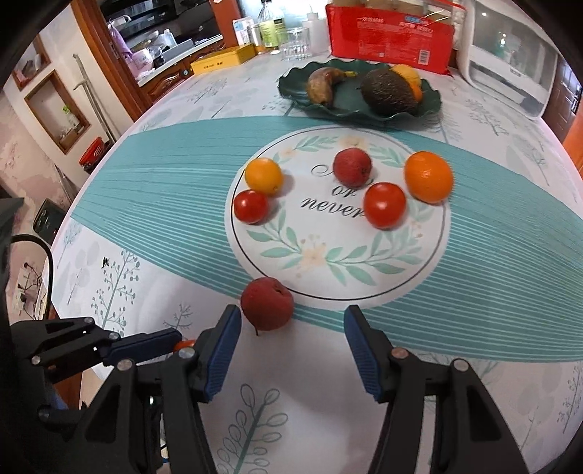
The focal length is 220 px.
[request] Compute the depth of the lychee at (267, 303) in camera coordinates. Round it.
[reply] 12 cm or so.
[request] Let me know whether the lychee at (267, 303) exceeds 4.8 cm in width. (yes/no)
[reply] No
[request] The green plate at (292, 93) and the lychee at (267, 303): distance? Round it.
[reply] Somewhere around 28 cm.
